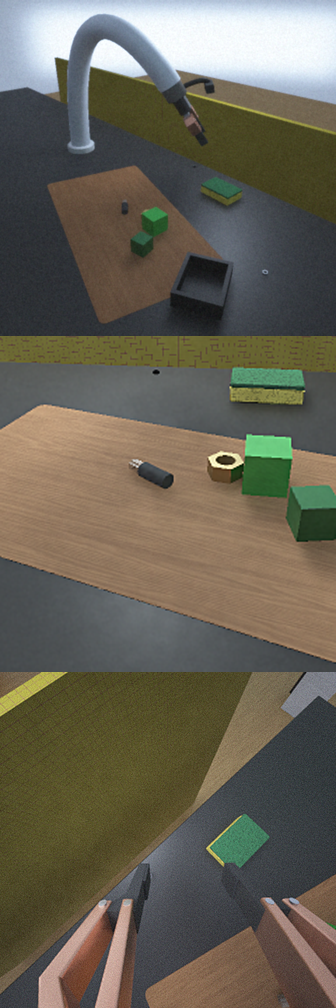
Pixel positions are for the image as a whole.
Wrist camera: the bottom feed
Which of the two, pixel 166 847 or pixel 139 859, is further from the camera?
pixel 139 859

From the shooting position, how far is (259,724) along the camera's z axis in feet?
4.507

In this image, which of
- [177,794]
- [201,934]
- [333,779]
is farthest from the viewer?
[177,794]

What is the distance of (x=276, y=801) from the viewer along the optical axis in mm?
267

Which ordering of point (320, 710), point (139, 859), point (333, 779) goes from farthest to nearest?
point (139, 859)
point (320, 710)
point (333, 779)

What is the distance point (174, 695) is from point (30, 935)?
3.932ft

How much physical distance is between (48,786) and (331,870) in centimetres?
53.8

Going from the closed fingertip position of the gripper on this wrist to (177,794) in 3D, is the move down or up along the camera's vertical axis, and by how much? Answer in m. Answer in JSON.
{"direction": "up", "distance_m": 0.287}

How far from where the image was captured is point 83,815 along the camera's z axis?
313 mm

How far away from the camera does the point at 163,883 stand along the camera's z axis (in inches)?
9.42

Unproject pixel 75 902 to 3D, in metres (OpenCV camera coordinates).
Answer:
(-0.614, 0.415, 0.832)

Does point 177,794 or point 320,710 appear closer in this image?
point 320,710

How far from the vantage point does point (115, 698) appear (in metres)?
0.186

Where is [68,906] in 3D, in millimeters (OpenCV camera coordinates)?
(-621, 415, 786)

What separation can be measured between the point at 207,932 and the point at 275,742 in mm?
434

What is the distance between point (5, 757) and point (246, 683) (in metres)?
0.635

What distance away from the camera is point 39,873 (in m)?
0.356

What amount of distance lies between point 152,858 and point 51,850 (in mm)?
282

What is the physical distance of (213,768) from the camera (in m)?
1.287

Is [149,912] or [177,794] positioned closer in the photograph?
[149,912]

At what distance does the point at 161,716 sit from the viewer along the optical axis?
0.266 meters

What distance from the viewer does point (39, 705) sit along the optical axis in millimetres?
143

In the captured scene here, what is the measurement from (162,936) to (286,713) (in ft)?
7.784

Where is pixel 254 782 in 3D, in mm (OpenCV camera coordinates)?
(189, -126, 274)

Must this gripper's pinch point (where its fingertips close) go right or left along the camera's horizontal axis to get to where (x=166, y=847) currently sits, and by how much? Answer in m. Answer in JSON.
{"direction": "left", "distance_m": 0.021}

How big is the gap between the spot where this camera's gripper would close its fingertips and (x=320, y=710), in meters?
0.526

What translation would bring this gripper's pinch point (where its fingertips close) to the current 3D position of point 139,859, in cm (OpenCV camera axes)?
(-28.2, 14.9, 101.0)
